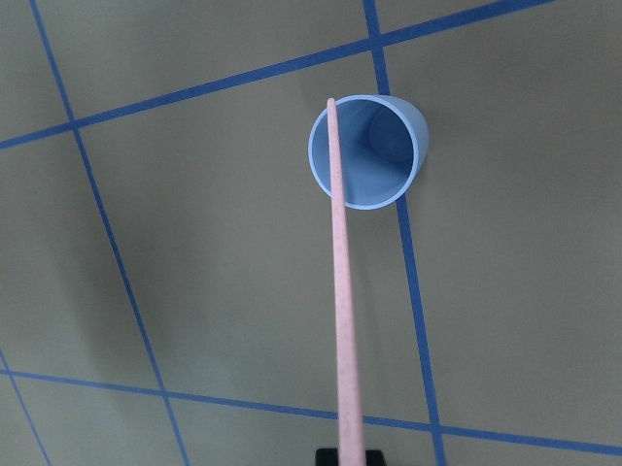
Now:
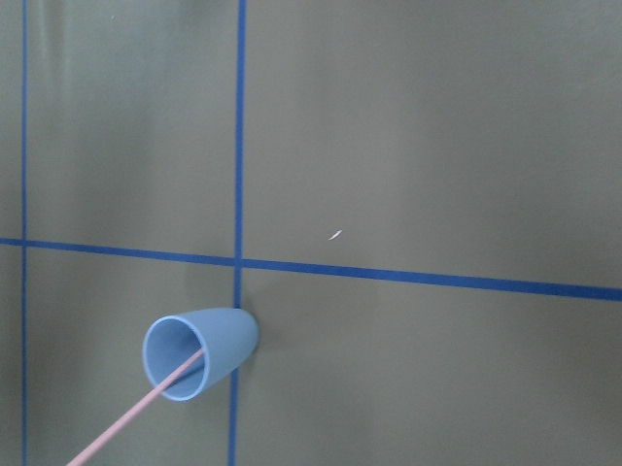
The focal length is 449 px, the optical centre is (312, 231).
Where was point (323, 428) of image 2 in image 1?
[536, 215]
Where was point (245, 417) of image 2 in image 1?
[422, 236]
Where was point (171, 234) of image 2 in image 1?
[269, 39]
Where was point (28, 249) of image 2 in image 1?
[82, 130]
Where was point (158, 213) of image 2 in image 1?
[244, 16]
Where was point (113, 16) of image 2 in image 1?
out of view
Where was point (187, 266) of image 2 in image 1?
[301, 74]
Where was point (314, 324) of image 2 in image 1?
[507, 87]
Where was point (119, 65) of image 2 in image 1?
out of view
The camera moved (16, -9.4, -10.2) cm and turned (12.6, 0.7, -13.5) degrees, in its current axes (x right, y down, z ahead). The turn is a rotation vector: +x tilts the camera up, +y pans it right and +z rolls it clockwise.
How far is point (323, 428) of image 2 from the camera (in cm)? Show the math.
Same point in image 1: (536, 215)
Lens distortion: small
Without the rotation = (536, 215) rotated by (-12.6, -0.7, 13.5) degrees = (521, 368)
Disparity in x = 521 - 323 = 198 px
Pixels from centre = 521 - 312 = 209 px
Depth = (focal length · move right - pixels from centre · move ahead) / disparity = (449 · 16 - 209 · (-10.2)) / 198 = (7184 - (-2131.8)) / 198 = 9315.8 / 198 = 47.0 cm
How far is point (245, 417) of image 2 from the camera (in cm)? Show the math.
Same point in image 1: (422, 236)
Lens distortion: small
Without the rotation = (422, 236) rotated by (-12.6, -0.7, 13.5) degrees = (404, 362)
Disparity in x = 404 - 245 = 159 px
Pixels from centre = 404 - 312 = 92 px
Depth = (focal length · move right - pixels from centre · move ahead) / disparity = (449 · 16 - 92 · (-10.2)) / 159 = (7184 - (-938.4)) / 159 = 8122.4 / 159 = 51.1 cm
